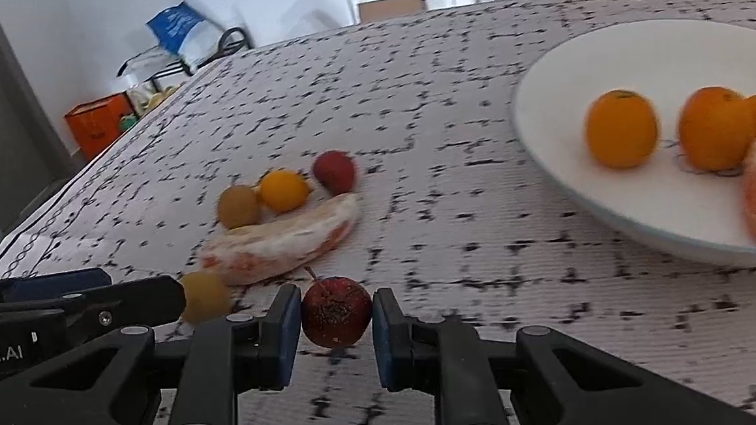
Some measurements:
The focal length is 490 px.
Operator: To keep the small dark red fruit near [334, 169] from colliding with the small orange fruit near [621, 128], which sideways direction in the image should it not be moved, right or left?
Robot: right
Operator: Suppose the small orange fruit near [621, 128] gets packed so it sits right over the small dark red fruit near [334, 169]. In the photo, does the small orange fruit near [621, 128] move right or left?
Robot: left
